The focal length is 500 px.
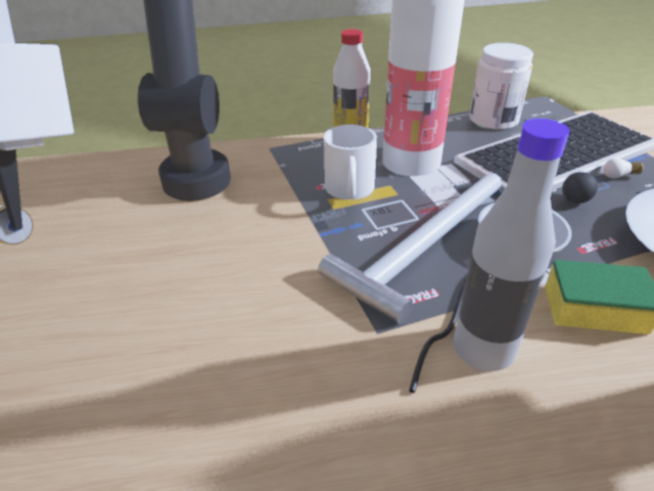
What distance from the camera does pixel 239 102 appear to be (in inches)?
97.71

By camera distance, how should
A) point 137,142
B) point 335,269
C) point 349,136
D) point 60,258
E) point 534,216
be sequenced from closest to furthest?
1. point 534,216
2. point 335,269
3. point 60,258
4. point 349,136
5. point 137,142

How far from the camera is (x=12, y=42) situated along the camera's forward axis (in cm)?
32.4

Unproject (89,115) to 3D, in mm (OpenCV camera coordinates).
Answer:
(-1138, -624, 2400)

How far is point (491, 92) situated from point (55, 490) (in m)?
0.77

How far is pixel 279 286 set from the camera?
0.56m

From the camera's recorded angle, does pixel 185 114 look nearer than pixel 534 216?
No

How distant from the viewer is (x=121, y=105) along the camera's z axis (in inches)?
97.52

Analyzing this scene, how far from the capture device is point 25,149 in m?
2.14

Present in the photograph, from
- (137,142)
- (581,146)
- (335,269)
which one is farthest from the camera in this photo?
(137,142)

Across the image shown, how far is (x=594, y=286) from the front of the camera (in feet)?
1.63

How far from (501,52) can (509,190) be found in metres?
0.51

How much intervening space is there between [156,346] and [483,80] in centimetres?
63.6

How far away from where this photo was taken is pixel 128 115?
2393mm

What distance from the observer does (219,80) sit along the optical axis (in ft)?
8.91

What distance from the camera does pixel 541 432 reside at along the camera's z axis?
41.9cm

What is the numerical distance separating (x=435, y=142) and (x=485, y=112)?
0.18m

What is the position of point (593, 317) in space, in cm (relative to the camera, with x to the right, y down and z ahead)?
(26.2, 7.1, 49.3)

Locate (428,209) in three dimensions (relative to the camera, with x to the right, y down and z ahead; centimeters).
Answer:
(13.6, -4.8, 67.0)

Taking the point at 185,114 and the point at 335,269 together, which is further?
the point at 185,114

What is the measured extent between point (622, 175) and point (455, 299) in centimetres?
36.6

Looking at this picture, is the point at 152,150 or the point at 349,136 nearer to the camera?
the point at 349,136

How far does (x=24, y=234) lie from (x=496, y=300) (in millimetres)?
358
